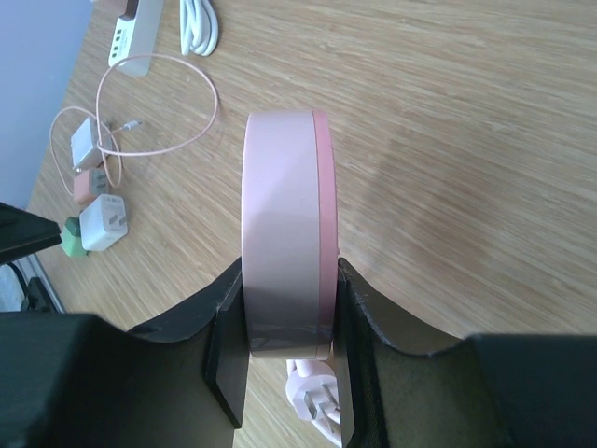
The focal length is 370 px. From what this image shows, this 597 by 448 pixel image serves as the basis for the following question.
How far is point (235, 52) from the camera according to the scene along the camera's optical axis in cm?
37.5

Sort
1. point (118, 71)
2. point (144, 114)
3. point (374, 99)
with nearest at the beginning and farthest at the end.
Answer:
point (374, 99) < point (144, 114) < point (118, 71)

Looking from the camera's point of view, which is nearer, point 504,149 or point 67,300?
point 504,149

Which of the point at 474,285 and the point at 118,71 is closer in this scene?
the point at 474,285

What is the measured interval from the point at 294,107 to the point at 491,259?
7.88 inches

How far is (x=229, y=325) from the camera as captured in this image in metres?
0.086

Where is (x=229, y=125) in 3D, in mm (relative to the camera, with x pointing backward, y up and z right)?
(-368, 99, -71)

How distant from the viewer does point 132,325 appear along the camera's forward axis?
1.407ft

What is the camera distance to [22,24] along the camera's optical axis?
58.9cm

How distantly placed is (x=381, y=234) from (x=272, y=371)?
14.7cm

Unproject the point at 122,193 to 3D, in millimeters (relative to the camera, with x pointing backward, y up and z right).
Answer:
(-474, 39, -231)

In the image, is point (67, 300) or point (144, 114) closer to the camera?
point (144, 114)

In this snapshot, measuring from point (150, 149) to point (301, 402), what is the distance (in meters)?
0.352

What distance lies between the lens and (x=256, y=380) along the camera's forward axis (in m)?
0.312

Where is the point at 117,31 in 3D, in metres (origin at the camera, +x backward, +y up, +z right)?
(-0.467, 0.248, -0.236)

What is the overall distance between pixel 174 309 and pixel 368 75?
0.249m

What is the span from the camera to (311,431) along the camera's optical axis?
0.276 m

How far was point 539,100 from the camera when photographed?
0.695 feet

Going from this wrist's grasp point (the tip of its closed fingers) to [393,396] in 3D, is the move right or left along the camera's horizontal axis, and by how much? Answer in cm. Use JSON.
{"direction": "right", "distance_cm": 1.8}

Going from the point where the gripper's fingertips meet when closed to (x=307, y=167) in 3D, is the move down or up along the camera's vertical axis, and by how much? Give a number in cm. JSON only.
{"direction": "up", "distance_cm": 3.4}

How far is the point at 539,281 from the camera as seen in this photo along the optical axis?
20.3cm

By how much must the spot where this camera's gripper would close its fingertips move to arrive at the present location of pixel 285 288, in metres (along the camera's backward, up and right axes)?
(0.043, -0.001, -0.001)

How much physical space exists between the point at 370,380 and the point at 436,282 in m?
0.176

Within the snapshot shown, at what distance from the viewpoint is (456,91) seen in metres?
0.240

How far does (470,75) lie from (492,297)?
0.142 m

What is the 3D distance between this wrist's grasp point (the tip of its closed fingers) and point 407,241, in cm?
12.5

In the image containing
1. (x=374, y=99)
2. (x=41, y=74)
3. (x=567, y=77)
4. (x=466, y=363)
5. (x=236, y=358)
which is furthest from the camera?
(x=41, y=74)
